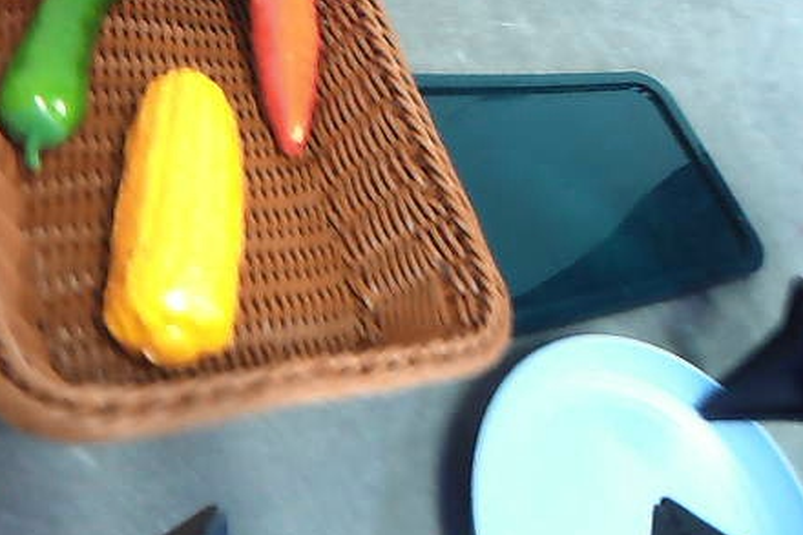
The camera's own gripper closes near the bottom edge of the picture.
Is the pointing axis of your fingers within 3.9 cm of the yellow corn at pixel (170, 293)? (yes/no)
no
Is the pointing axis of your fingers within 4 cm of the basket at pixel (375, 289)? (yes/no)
no
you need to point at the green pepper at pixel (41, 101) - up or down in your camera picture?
Move up in the image.
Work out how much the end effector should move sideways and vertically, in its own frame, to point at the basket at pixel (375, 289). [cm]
Move the gripper 3.2 cm to the left and 4.4 cm down.
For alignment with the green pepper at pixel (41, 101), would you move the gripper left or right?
Left for the green pepper at pixel (41, 101).
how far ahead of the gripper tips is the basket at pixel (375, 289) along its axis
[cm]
Estimated 25.0 cm.
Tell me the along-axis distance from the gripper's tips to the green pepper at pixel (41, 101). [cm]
Roughly 22.2 cm.
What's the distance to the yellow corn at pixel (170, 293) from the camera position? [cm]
28.5 cm.
